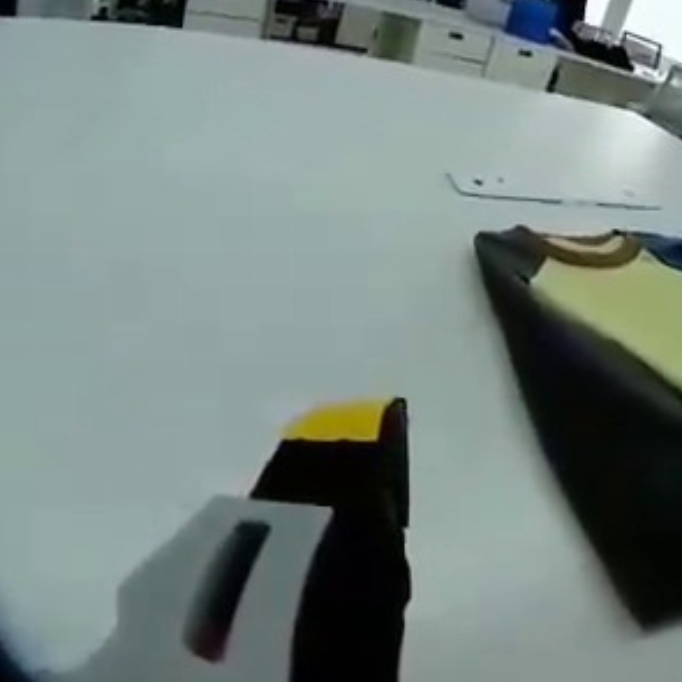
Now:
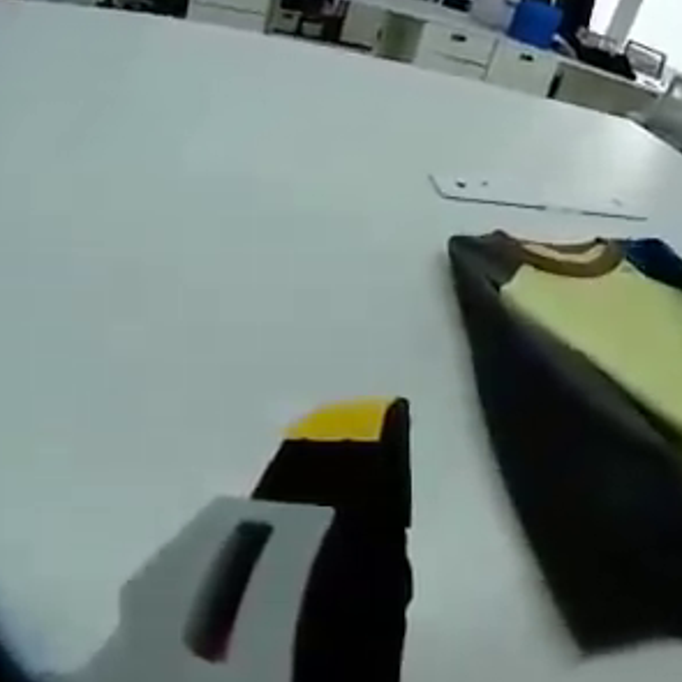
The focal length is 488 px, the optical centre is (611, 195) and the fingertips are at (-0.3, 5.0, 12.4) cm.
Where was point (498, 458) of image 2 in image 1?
[542, 446]
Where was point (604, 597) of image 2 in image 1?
[650, 582]
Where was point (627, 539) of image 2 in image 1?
[675, 518]
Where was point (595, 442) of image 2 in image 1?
[637, 426]
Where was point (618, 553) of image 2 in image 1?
[666, 532]
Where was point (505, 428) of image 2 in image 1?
[546, 417]
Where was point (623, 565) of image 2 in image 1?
[671, 543]
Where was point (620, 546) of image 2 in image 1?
[668, 525]
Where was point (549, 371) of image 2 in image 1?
[584, 359]
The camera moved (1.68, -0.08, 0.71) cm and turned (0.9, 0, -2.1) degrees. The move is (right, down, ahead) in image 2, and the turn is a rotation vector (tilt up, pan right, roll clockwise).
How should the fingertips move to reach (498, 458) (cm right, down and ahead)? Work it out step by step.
Match in image 1: (542, 446)
Lens distortion: too large to triangulate
Depth ~ 21.9 cm
Right of the camera ~ -5.8 cm
Down from the camera ~ 13.5 cm
From the fingertips = (right, down, depth) - fingertips = (-5.8, 13.5, 21.9) - (-0.3, 5.0, 12.4) = (-5.5, 8.5, 9.5) cm
Between the fingers? no
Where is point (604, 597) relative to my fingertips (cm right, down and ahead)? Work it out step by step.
Match in image 1: (650, 582)
Lens distortion: too large to triangulate
Depth ~ 16.1 cm
Right of the camera ~ -0.3 cm
Down from the camera ~ 17.8 cm
From the fingertips = (right, down, depth) - fingertips = (-0.3, 17.8, 16.1) - (-0.3, 5.0, 12.4) = (0.0, 12.8, 3.7) cm
Between the fingers? no
